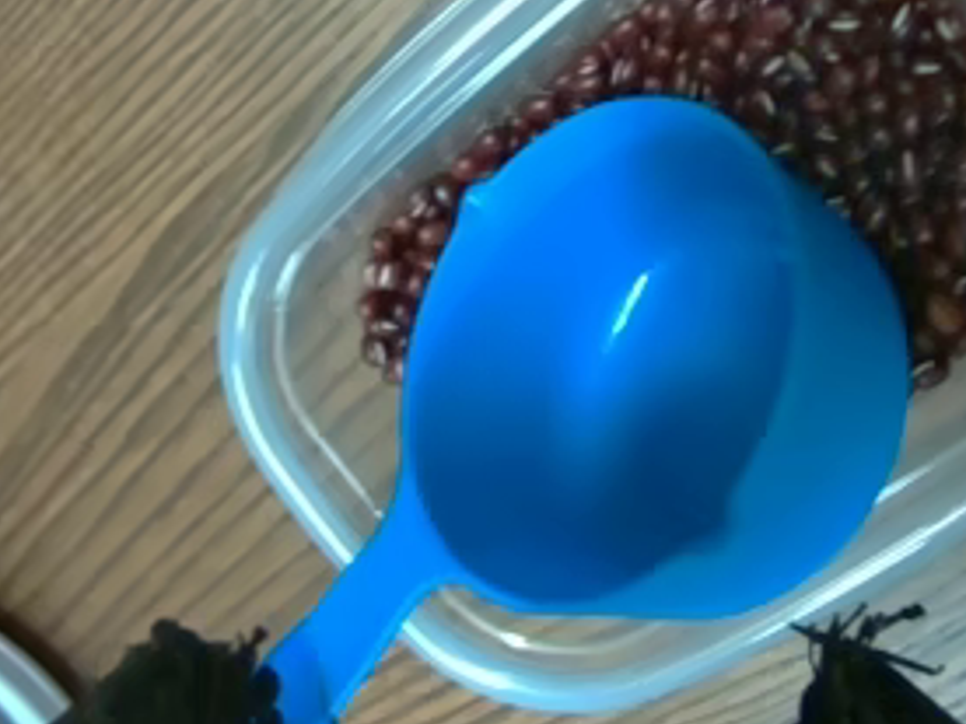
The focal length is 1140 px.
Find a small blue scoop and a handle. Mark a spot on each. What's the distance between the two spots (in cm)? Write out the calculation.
Small blue scoop: at (656, 372), depth ≈ 22.4 cm
Handle: at (337, 645), depth ≈ 20.7 cm
Difference in the image plane ≈ 7.7 cm
Depth difference = 22.4 - 20.7 = 1.7 cm
Distance = √(difference in the image plane² + depth difference²) = √(7.7² + 1.7²) = 7.9 cm
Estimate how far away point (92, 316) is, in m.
0.303
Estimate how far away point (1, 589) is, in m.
0.335
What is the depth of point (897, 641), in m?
0.271
